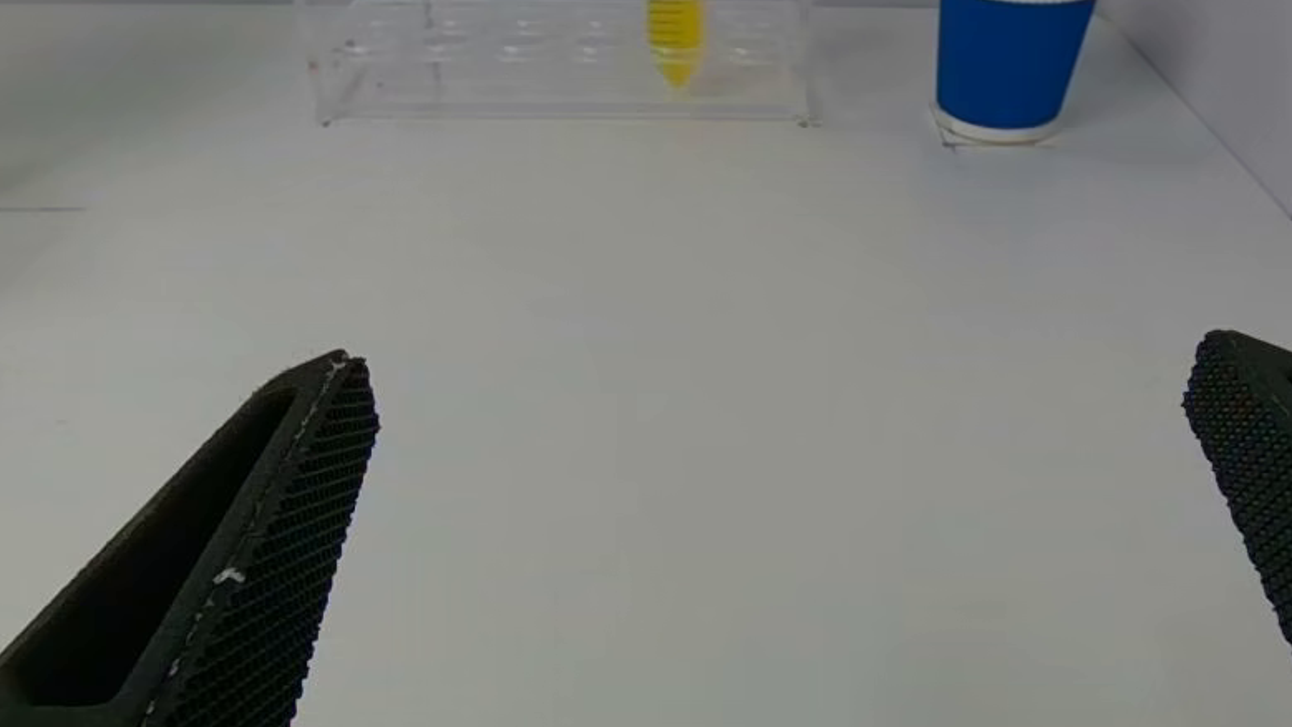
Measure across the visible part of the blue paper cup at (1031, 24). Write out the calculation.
Actual size ≈ 6.3 cm
Edges: (939, 21), (1087, 26)
Apparent size = √((1087 − 939)² + (26 − 21)²) = 148 px
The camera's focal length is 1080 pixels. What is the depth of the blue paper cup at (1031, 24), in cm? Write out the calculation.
Depth = focal length × actual size ÷ apparent size = 1080 × 6.3 ÷ 148 = 46.0 cm
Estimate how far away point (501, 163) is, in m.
0.482
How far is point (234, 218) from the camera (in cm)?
44.1
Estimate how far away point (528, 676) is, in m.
0.262
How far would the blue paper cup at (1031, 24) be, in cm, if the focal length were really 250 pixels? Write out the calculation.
Depth = focal length × actual size ÷ apparent size = 250 × 6.3 ÷ 148 = 10.6 cm
